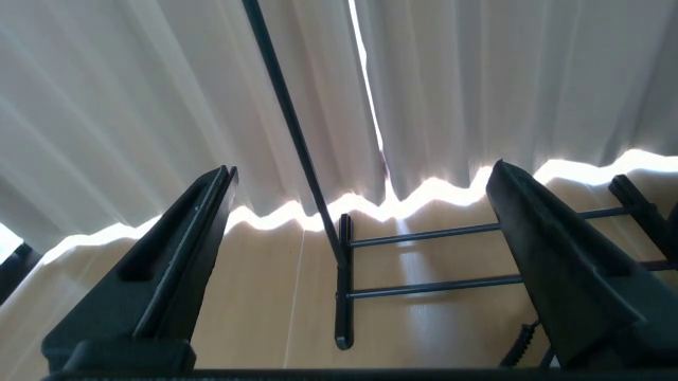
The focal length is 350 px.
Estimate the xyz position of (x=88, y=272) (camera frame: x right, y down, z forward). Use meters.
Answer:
(-0.863, 0.276, 1.184)

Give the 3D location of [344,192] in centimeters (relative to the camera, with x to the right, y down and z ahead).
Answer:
(2.5, -0.3, 108.6)

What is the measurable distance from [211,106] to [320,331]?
2.068ft

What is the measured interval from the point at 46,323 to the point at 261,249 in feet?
2.410

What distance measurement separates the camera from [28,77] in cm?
87.1

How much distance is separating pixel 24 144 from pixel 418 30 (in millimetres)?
1173

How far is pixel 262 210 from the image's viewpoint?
1.099 metres

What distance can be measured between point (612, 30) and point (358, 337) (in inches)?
34.58

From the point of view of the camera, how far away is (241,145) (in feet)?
3.152

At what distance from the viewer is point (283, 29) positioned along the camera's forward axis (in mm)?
752

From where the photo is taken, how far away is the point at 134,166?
1048mm

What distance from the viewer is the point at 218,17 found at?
2.502ft

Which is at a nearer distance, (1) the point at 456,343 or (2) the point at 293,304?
(1) the point at 456,343

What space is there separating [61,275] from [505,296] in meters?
1.440

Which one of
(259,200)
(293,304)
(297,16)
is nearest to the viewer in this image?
(297,16)

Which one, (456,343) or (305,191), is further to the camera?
(305,191)

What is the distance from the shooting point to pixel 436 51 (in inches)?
30.38

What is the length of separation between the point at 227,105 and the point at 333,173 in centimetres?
35.1

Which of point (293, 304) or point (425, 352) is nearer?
point (425, 352)

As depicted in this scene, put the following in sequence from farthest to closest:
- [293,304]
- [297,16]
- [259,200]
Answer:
1. [259,200]
2. [293,304]
3. [297,16]

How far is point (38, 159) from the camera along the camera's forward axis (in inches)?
41.88

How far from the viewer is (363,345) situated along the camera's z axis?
0.795 m

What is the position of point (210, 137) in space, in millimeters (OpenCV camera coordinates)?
(-354, -157, 959)
